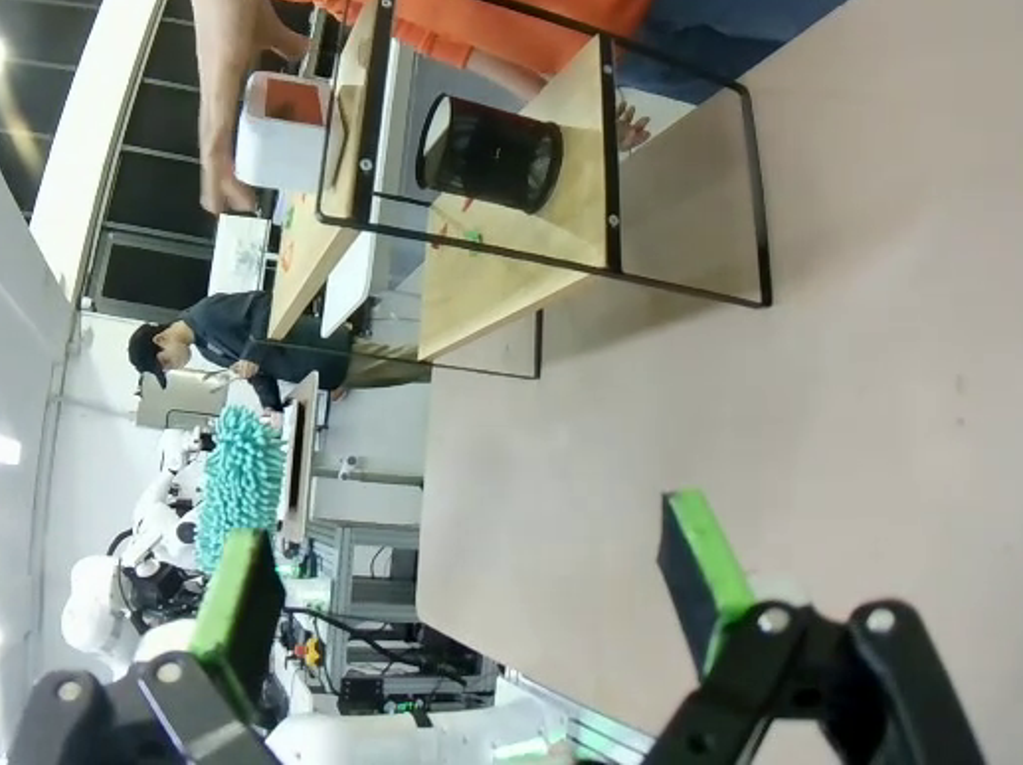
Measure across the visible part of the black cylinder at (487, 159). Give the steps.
Physical size ~ 7.4 cm
Edges: (478, 198), (500, 112)
Size in pixels = sqrt((500 - 478)**2 + (198 - 112)**2) = 89 px
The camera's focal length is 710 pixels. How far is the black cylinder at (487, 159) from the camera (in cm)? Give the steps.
Distance = focal length * physical size / size in pixels = 710 * 7.4 / 89 = 59.0 cm
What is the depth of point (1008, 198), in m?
0.330
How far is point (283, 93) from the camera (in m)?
0.460
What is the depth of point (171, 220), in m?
5.619
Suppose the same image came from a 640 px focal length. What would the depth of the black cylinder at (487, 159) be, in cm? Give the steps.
Distance = focal length * physical size / size in pixels = 640 * 7.4 / 89 = 53.2 cm
